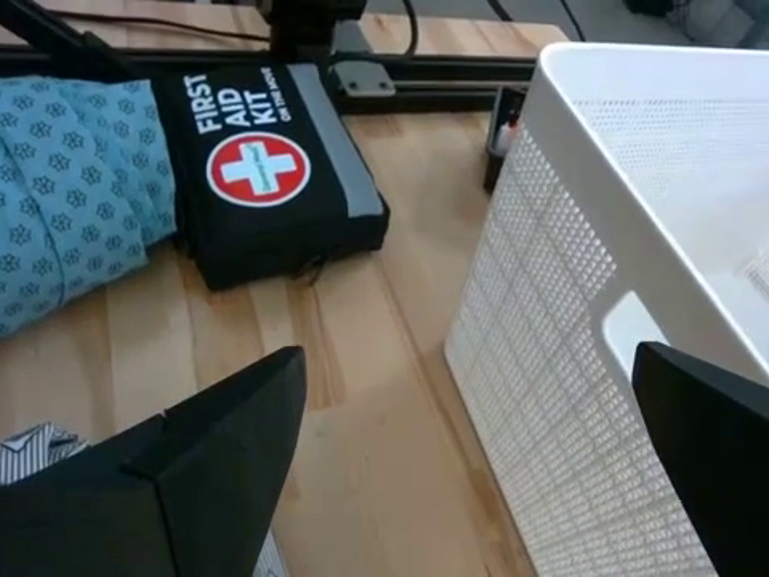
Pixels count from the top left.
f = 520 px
<question>Turning the photo upside down by flipping it top to bottom, on which side would the cloth at pixel (50, 175) appear, left or right?
(1) left (2) right</question>
<answer>(1) left</answer>
<question>If you faced the camera, which of your ears, right or left, would be farther from the basket at pixel (720, 213)?
(1) right (2) left</question>
<answer>(1) right</answer>
